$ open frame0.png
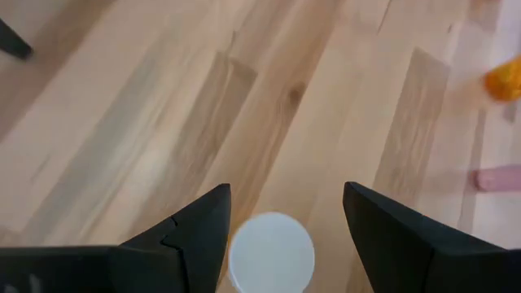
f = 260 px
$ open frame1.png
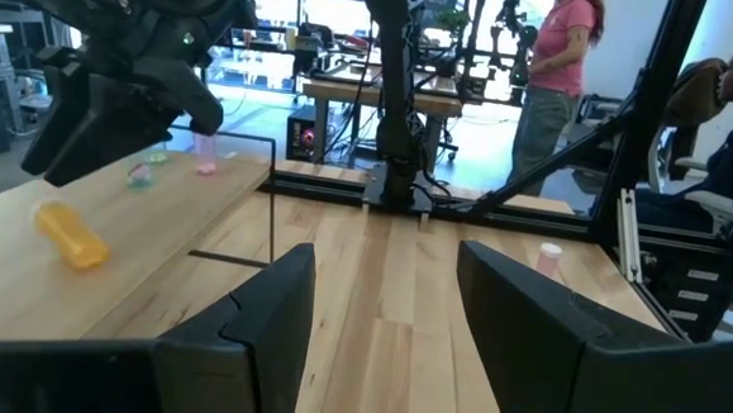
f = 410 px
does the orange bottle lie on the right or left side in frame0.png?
right

